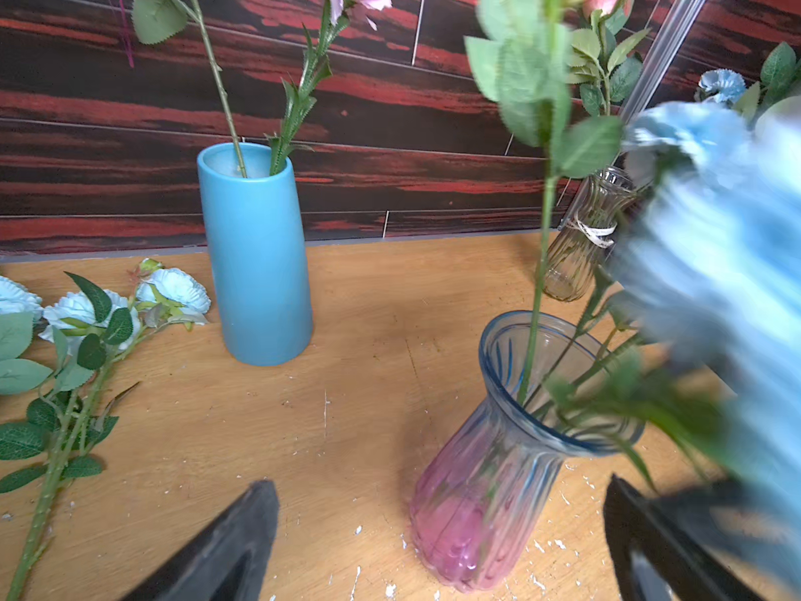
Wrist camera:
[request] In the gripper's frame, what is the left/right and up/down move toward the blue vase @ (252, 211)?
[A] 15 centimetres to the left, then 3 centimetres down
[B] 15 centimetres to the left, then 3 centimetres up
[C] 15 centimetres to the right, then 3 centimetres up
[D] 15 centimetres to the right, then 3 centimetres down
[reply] B
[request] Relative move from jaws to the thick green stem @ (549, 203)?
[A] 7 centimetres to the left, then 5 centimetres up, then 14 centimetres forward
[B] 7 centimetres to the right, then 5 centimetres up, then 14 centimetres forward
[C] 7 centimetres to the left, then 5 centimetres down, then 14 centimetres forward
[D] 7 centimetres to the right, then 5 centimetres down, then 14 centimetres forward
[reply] B
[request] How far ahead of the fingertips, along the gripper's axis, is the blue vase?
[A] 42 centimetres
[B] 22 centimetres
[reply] B
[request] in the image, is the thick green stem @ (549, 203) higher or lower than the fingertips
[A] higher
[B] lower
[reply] A
